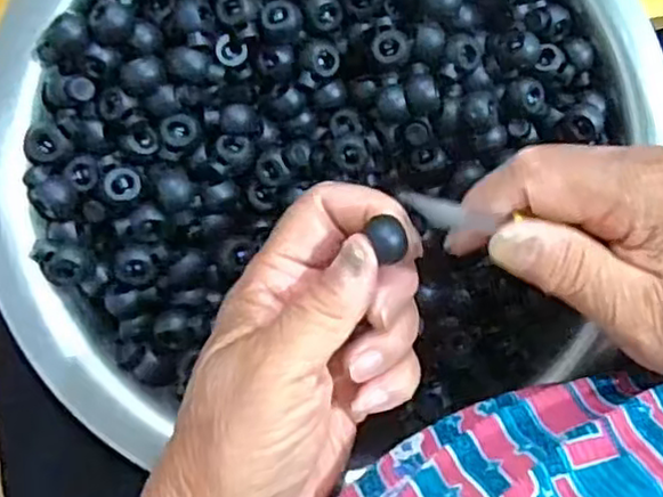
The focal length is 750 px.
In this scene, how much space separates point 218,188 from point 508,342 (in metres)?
0.146

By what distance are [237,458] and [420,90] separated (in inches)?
6.49

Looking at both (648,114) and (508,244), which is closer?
(508,244)

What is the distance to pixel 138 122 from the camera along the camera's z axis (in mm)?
325

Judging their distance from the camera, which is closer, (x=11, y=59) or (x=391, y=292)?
(x=391, y=292)

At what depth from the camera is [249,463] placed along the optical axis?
0.243 metres

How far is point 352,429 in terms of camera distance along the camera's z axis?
0.303 m

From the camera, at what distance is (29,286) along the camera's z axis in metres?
0.334

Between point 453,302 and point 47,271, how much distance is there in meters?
0.175

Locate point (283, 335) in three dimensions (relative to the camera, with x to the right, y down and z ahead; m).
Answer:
(-0.014, 0.028, 0.250)

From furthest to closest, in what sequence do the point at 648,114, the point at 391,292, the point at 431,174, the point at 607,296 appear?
the point at 431,174 → the point at 648,114 → the point at 391,292 → the point at 607,296

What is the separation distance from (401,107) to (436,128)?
1.9cm

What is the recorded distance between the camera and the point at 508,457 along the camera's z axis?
0.830 ft

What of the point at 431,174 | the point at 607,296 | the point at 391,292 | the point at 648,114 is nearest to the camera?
the point at 607,296

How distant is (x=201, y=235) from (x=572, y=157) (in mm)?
167

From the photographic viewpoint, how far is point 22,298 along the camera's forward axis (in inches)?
13.12

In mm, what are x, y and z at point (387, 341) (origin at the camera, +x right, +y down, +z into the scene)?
(21, 34, 281)

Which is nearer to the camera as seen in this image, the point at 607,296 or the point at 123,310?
the point at 607,296

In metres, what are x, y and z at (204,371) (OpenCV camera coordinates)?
(-0.039, 0.039, 0.254)

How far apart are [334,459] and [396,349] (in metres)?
0.048

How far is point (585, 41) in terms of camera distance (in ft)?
1.062

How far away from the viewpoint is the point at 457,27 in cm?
31.7

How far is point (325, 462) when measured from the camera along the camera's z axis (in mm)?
289
